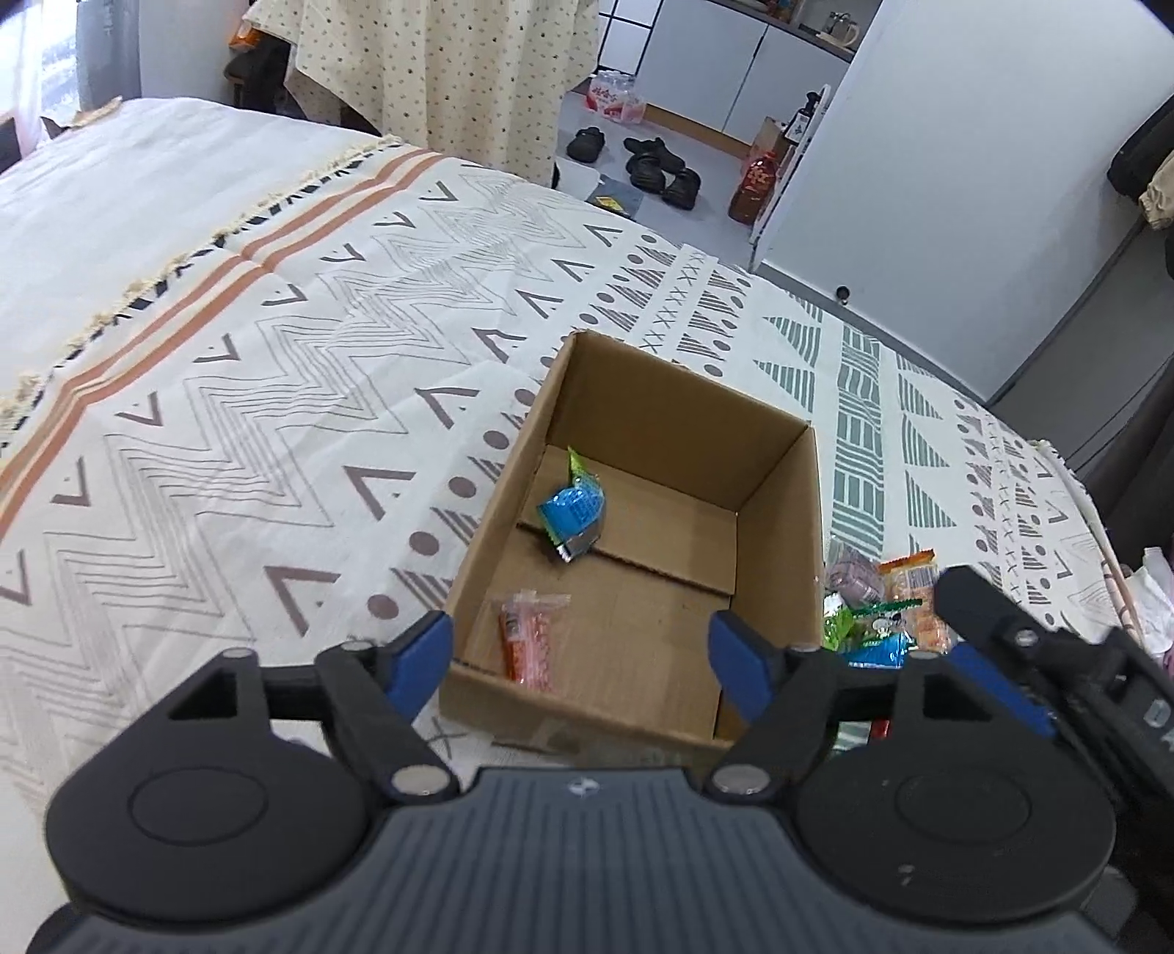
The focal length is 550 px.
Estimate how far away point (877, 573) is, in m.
0.35
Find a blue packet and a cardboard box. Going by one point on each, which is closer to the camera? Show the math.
Blue packet: at (572, 514), depth ≈ 28.5 cm
Cardboard box: at (706, 475), depth ≈ 34.0 cm
Depths: 28.5 < 34.0
Answer: blue packet
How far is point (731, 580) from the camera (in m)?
0.33
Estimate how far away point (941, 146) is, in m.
0.98
